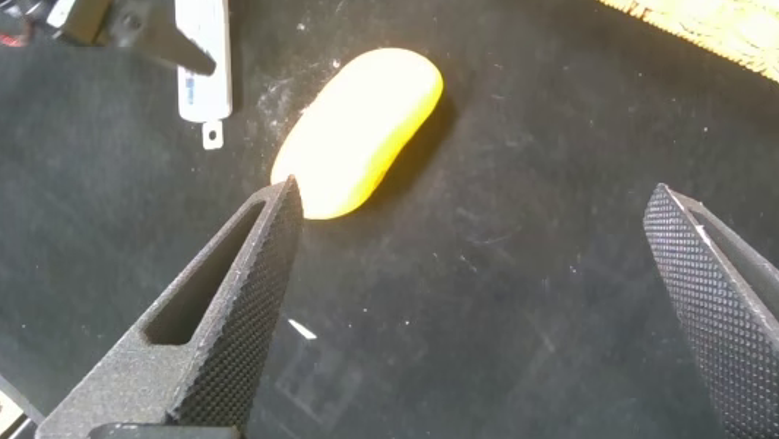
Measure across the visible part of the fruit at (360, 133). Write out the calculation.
Physical span ≈ 6.0 cm
Endpoints: (315, 100), (395, 159)
Span in the image = √((395 − 315)² + (159 − 100)²) = 99 px
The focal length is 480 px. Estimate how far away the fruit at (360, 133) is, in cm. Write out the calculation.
Distance from the camera = focal length × physical span ÷ span in the image = 480 × 6.0 ÷ 99 = 29.1 cm
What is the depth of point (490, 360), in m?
0.285
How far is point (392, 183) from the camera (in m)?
0.305
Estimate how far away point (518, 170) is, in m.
0.284
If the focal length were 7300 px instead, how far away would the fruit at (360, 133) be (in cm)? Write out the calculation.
Distance from the camera = focal length × physical span ÷ span in the image = 7300 × 6.0 ÷ 99 = 442.4 cm
